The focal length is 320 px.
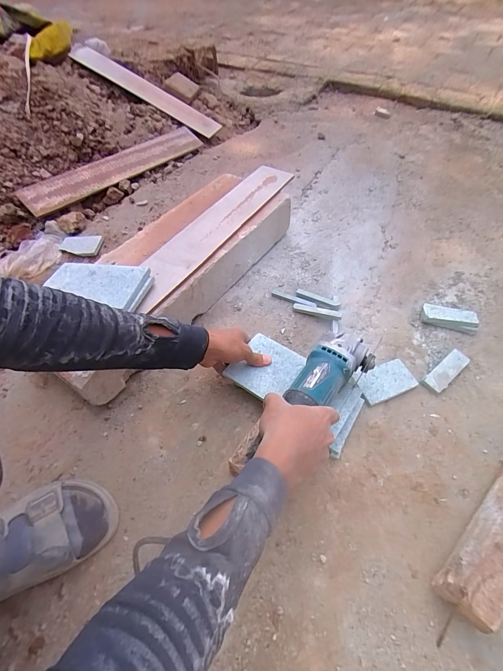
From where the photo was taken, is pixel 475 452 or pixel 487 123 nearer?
pixel 475 452

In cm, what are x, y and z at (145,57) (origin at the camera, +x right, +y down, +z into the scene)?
(-45.0, -118.2, 137.5)

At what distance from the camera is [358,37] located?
5.764 feet

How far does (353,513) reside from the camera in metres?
0.445

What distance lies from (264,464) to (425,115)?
1.605m

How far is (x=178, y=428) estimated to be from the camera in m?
0.524

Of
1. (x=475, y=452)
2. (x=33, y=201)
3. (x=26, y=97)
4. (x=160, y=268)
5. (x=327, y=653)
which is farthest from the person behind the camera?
(x=26, y=97)

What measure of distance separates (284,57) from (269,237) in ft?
4.532

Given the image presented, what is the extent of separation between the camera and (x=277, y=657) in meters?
0.359

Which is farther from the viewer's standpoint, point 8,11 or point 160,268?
point 8,11

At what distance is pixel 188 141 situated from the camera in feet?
3.696

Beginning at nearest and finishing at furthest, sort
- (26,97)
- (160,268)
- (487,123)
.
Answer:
(160,268)
(26,97)
(487,123)

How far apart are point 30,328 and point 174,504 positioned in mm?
306

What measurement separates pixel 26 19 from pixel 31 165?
1010 millimetres

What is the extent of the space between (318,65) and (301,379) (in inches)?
66.74

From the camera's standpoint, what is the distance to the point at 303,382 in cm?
42.8

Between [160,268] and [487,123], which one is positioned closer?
[160,268]

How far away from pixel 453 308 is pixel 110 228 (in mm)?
859

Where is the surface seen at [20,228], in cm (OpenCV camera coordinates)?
(-59.8, -27.8, 84.0)

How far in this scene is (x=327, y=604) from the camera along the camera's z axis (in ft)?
1.255

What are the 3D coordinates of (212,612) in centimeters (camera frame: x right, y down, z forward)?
(-2.6, 18.2, 21.4)

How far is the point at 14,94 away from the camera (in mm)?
995

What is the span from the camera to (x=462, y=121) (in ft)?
4.187
